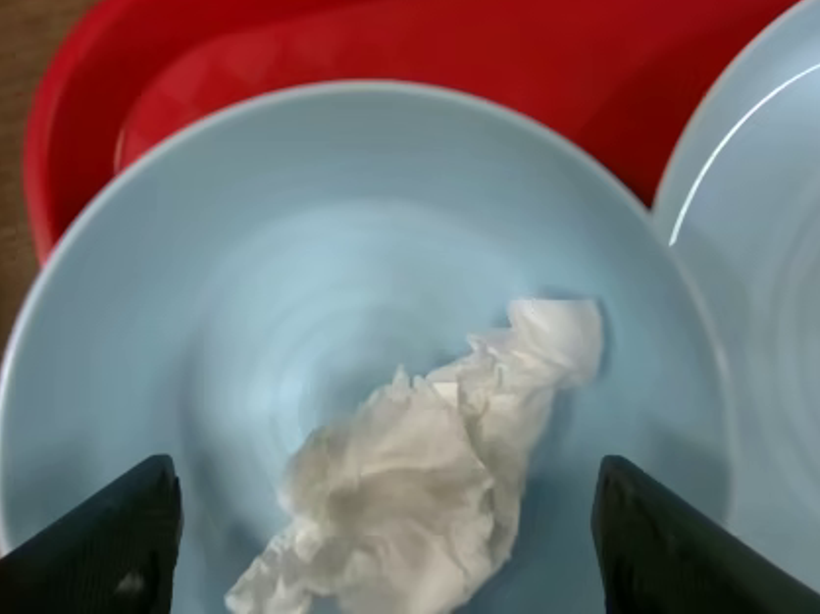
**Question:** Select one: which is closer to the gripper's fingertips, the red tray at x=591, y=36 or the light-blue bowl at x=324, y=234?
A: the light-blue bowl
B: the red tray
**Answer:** A: the light-blue bowl

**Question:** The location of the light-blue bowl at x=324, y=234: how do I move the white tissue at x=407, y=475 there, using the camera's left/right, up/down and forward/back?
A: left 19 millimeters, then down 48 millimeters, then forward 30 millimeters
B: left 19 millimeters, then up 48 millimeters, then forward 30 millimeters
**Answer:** B: left 19 millimeters, then up 48 millimeters, then forward 30 millimeters

